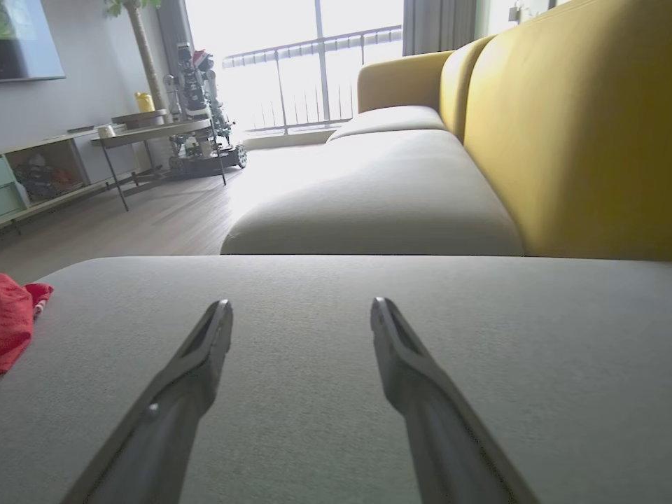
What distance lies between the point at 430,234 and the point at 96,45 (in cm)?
352.6

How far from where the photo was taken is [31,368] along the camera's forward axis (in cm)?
28.7

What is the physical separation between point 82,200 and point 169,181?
71.8 cm

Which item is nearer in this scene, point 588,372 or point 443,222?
point 588,372

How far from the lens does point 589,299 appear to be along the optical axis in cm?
33.1

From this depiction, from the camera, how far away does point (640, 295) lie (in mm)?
333

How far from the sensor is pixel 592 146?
49.2cm

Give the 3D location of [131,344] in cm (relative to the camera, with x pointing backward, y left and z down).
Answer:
(-30.7, 19.6, 8.9)

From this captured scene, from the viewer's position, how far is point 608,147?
18.97 inches

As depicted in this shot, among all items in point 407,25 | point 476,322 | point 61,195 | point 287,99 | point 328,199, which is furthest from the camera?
point 287,99

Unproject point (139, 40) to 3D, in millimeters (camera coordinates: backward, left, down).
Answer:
(-2977, 1727, -1877)

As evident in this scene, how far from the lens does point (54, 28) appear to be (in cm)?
242.4

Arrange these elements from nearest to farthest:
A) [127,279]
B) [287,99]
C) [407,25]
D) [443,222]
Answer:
[127,279]
[443,222]
[407,25]
[287,99]

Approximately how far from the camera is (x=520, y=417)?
217 mm

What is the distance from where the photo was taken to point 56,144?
7.136 feet

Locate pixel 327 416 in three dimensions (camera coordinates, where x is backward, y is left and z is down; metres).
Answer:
(-0.224, 0.005, 0.110)

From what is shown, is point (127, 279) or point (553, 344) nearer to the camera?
point (553, 344)

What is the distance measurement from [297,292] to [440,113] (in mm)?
2278

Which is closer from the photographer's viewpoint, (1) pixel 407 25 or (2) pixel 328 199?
(2) pixel 328 199

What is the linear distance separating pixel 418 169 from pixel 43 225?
2492 millimetres

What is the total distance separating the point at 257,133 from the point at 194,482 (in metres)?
4.333

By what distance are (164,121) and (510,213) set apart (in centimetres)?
309.4

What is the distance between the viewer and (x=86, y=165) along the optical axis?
2264mm
